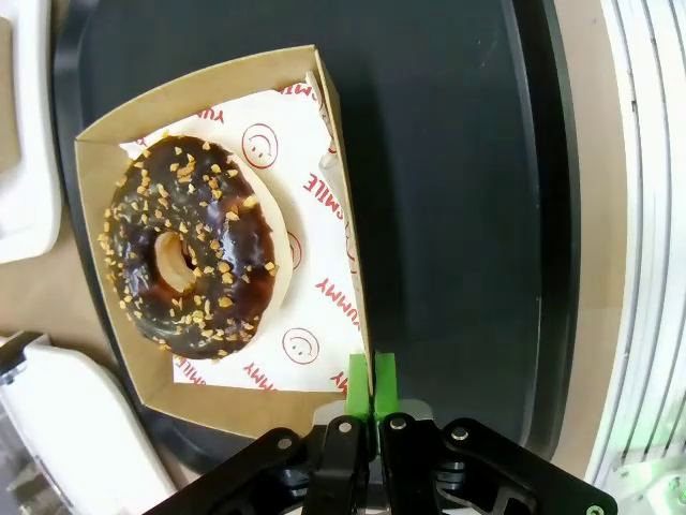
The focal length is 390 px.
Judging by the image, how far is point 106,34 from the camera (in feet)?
0.561

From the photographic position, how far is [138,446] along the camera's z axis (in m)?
0.238

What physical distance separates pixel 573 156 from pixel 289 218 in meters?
0.113

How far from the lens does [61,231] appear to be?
8.83 inches

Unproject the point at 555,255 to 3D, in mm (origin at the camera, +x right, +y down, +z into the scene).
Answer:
(87, -3, 143)

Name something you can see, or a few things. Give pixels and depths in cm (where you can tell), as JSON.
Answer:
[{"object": "brown cardboard holder", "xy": [98, 184], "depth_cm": 15.3}, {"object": "chocolate donut", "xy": [188, 259]}]

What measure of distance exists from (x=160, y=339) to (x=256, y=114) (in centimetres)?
9.7

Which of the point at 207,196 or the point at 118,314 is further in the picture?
the point at 118,314

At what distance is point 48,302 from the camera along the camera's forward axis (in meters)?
0.255

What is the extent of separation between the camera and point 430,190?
0.155m

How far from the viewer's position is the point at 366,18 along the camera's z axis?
140mm

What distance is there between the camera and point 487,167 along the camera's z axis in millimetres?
147

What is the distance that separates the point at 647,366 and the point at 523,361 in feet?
0.671

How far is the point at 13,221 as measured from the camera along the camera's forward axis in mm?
224

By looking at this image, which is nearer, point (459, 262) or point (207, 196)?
point (207, 196)

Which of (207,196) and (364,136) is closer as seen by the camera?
(207,196)

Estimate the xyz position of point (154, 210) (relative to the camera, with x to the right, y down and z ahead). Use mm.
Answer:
(-68, -19, 129)

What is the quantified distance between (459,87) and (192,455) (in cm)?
28.2
